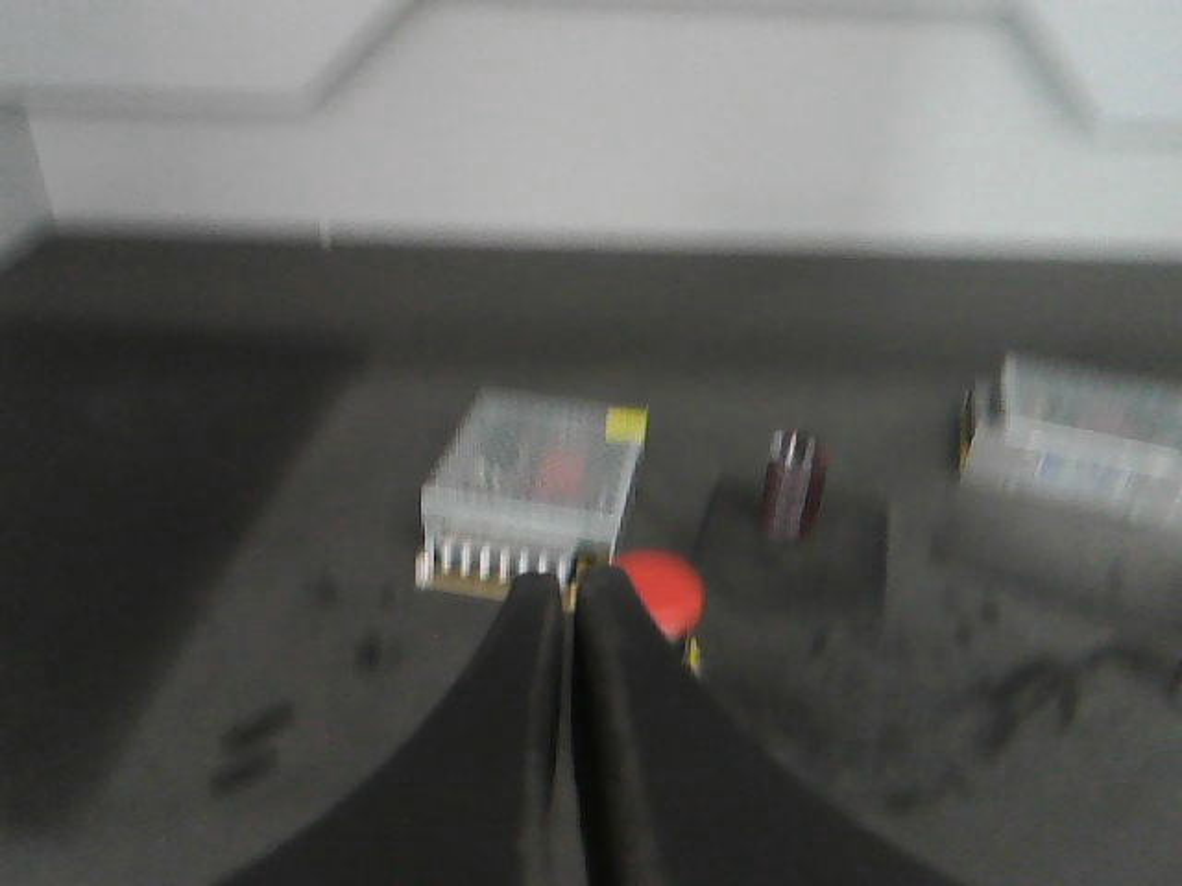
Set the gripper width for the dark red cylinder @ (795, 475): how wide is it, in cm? 2.8 cm.
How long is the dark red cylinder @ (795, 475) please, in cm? 5.9 cm.
